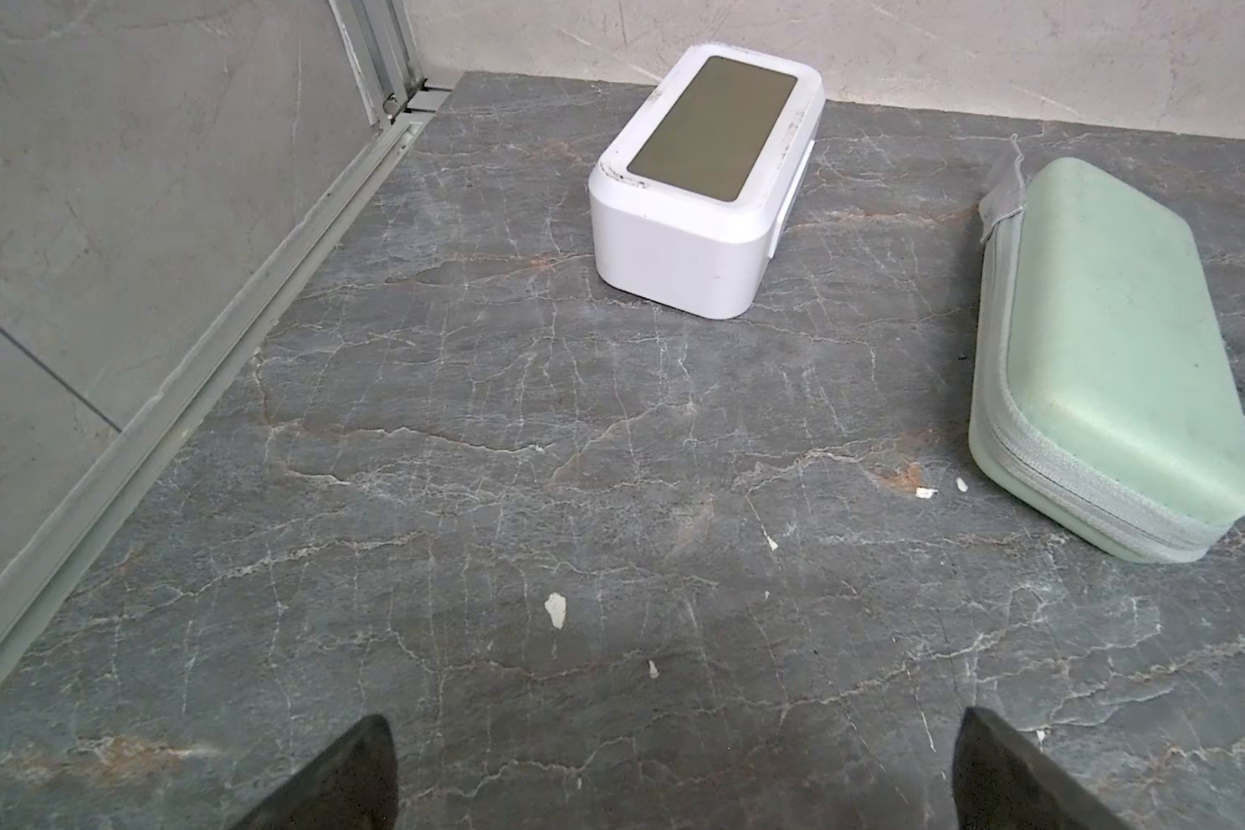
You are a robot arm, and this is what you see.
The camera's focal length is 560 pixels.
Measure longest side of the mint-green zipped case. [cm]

15.1 cm.

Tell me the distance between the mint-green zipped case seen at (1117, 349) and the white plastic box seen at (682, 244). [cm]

14.9 cm.

